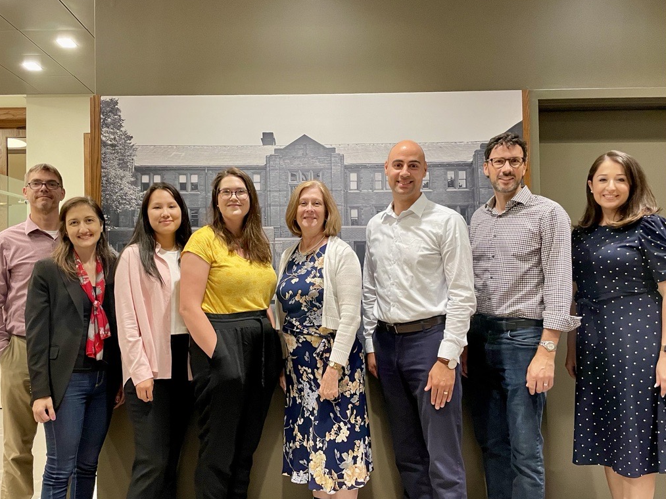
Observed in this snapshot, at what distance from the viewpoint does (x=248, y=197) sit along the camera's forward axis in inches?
88.0

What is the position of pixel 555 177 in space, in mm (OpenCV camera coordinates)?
(1360, -441, 2836)

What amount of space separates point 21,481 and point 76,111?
3.66 m

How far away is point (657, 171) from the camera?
9.29 feet

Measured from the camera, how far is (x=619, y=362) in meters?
2.06

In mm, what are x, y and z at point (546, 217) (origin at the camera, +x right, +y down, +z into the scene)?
(984, -147, 2135)

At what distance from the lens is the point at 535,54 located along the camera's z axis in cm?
270

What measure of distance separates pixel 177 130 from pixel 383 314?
1.54 metres

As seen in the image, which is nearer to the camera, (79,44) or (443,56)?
(443,56)

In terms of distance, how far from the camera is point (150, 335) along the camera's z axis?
2.12m

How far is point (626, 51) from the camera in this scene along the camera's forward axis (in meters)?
2.70

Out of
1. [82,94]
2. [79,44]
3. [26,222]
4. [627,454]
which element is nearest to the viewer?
[627,454]

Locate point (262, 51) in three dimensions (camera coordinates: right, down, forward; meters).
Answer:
(-0.41, -1.15, 2.67)

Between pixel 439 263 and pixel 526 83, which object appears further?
pixel 526 83

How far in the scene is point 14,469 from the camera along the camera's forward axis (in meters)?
2.46

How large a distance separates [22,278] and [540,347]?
263 centimetres

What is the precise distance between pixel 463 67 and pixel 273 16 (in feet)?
3.74

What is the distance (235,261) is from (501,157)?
1351 millimetres

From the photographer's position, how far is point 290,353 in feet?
7.29

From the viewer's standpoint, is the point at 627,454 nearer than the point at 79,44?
Yes

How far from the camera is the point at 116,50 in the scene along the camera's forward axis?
8.73 feet

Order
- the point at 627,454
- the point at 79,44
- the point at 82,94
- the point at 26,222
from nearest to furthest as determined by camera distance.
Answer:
the point at 627,454, the point at 26,222, the point at 79,44, the point at 82,94

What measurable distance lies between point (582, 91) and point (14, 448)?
12.2ft
